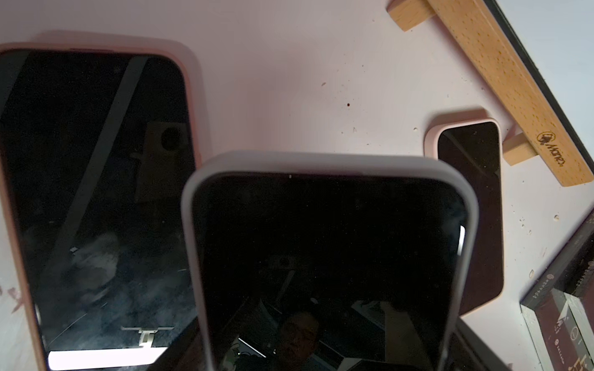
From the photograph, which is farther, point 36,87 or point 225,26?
point 225,26

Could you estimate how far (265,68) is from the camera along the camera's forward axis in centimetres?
16.6

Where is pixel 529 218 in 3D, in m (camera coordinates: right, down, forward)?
(0.236, 0.031, 0.264)

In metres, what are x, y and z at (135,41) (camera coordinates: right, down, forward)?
(-0.080, -0.068, 0.145)

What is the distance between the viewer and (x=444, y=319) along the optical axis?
78mm

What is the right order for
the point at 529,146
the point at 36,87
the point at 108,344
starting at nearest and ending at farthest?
1. the point at 36,87
2. the point at 108,344
3. the point at 529,146

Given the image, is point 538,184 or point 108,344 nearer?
point 108,344

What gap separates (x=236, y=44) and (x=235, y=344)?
0.14 meters

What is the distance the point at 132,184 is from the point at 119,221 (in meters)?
0.02

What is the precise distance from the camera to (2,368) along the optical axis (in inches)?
5.88

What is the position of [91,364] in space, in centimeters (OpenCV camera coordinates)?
(-9.5, 7.8, 14.7)

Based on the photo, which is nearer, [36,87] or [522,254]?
[36,87]

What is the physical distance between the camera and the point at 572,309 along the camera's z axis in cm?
27.8

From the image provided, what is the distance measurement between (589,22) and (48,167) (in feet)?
0.92

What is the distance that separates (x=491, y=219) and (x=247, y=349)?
23.0 cm

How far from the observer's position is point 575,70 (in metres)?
0.16

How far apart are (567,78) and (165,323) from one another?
277 millimetres

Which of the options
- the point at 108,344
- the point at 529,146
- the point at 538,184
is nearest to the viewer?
the point at 108,344

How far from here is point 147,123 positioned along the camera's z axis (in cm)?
14.1

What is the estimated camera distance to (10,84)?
122mm

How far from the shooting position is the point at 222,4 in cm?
15.4

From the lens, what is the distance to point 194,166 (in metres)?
0.15

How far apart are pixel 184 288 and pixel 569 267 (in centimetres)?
36.4
